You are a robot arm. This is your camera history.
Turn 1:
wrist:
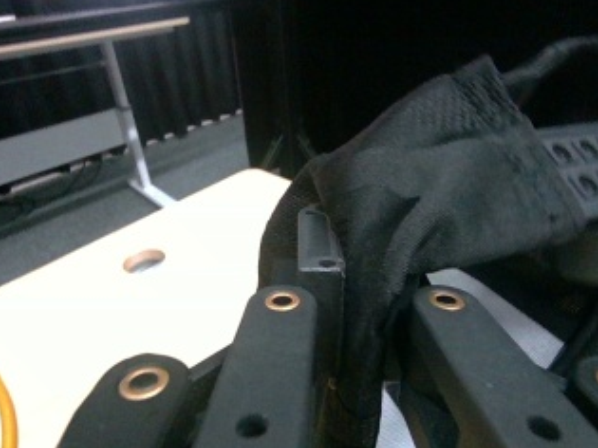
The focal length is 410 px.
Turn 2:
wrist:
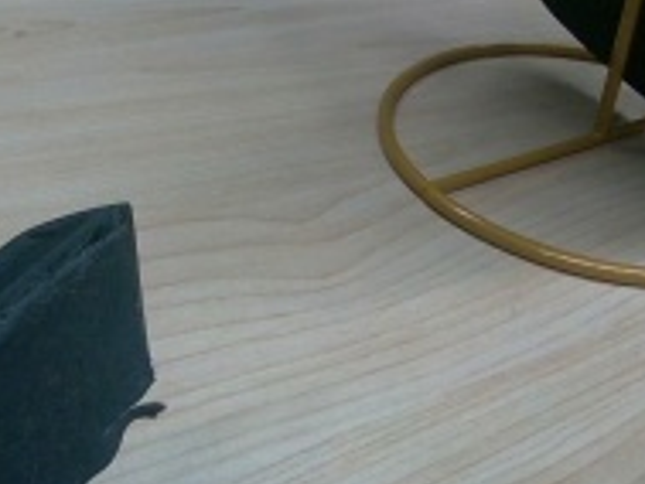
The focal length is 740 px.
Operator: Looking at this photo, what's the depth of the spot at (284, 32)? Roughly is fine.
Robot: about 0.3 metres
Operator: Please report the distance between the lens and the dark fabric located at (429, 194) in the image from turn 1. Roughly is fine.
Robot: about 0.1 metres
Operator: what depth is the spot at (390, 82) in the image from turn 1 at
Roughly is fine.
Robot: about 1.3 metres
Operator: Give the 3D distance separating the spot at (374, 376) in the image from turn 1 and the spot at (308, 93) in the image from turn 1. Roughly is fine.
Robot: about 1.5 metres
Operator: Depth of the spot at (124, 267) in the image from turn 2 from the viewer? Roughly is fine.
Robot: about 0.1 metres
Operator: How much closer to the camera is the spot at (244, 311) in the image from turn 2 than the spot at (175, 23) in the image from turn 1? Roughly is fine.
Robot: 1.1 metres
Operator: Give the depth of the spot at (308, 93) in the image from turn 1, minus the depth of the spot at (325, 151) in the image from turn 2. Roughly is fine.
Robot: 1.3 metres
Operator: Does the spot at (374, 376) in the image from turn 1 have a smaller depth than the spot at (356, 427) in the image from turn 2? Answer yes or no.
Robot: yes
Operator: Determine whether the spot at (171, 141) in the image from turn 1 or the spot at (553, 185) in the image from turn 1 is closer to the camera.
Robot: the spot at (553, 185) in the image from turn 1
